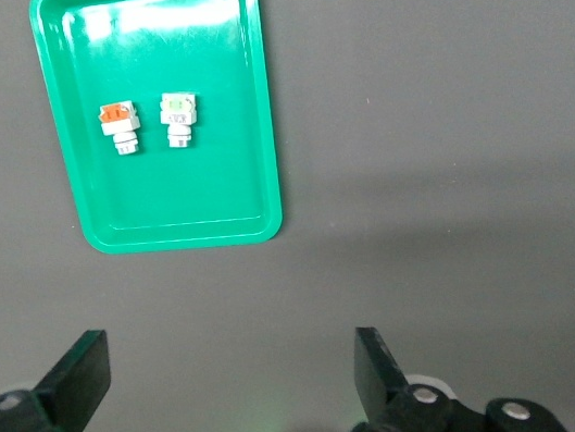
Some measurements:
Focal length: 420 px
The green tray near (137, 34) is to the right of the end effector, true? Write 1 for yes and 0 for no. 0
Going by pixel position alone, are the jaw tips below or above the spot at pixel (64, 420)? above
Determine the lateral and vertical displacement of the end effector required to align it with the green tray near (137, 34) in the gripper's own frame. 13.7 centimeters to the left / 22.7 centimeters up
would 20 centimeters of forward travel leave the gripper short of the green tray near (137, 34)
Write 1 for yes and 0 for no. 1
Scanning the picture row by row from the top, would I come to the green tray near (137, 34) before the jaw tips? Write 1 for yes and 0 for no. 1
